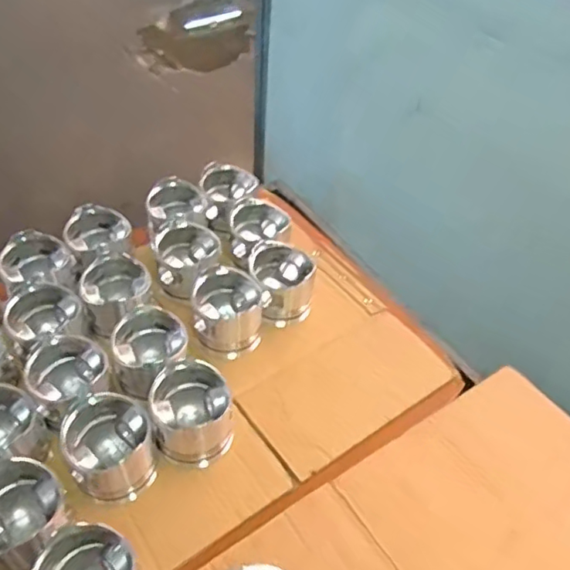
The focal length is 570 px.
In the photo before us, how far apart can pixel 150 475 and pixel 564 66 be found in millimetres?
1045

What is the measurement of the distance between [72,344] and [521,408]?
556mm

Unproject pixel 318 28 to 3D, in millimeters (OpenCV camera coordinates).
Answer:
(91, -690, 1548)

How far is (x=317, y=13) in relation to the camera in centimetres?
152.4

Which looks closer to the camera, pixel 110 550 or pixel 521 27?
pixel 110 550

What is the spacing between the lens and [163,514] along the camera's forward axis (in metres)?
0.623

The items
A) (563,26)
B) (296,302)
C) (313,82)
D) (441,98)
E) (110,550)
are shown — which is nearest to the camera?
(110,550)

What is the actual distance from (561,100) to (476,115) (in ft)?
0.654

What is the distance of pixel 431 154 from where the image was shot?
4.799 feet

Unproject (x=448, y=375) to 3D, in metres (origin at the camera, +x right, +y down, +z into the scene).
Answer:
(0.215, 0.120, 0.758)

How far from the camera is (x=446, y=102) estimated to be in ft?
4.392

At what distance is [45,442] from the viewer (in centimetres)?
63.7

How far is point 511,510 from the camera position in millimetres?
622

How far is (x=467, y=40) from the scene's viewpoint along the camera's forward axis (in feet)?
3.968

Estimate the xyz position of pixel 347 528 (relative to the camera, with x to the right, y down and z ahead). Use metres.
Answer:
(0.066, 0.257, 0.605)

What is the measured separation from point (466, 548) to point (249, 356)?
34.2cm

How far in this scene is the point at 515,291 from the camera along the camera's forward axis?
1457 mm

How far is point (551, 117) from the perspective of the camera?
1.193 metres

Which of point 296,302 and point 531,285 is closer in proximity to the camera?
point 296,302

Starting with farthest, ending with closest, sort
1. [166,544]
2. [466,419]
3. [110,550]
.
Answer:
[466,419]
[166,544]
[110,550]

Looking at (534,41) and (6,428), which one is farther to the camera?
(534,41)

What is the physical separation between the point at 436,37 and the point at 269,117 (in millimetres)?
672

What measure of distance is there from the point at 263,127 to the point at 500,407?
53.35 inches
